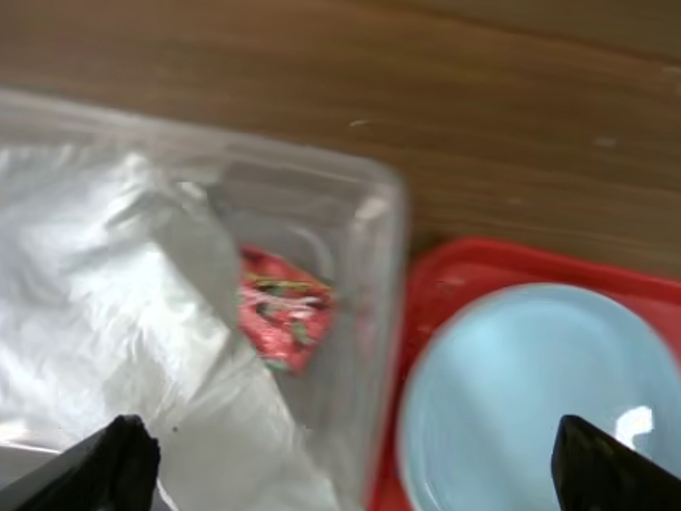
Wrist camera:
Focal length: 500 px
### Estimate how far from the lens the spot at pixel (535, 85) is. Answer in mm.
approx. 338 mm

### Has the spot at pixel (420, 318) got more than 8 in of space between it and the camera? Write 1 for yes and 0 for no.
1

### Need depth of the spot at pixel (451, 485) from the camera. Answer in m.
approx. 0.297 m

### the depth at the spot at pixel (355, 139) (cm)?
approx. 32.5 cm

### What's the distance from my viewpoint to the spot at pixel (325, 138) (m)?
approx. 0.324 m

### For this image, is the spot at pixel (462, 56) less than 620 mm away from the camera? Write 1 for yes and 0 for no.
1

